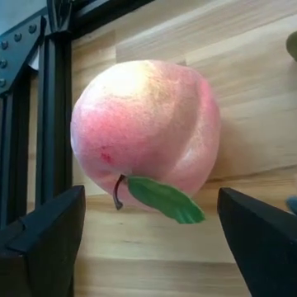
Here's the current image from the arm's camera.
the pink peach at 146,132 z distance from camera - 0.11 meters
